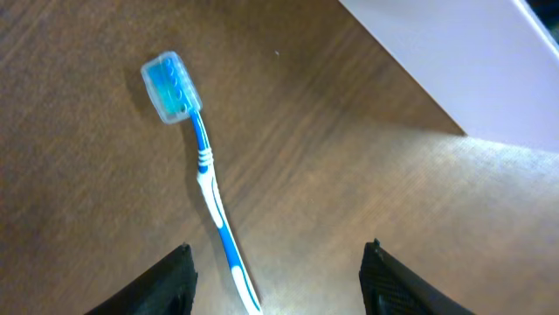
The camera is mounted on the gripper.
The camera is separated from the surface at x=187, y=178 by 0.185 m.
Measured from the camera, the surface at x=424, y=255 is 0.215 m away.
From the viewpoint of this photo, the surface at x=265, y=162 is 0.188 m away.
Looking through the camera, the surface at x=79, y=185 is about 0.180 m away.
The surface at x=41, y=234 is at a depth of 0.184 m.
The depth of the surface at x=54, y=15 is 0.159 m.
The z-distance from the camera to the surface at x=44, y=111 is 0.169 m.
